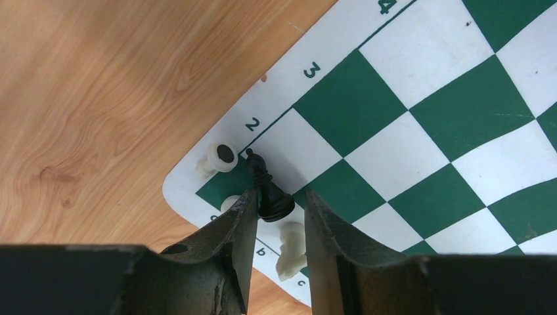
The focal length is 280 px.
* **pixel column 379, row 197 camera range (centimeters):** 15
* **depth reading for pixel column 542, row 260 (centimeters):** 3
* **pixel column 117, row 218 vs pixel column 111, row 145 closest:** pixel column 111, row 145
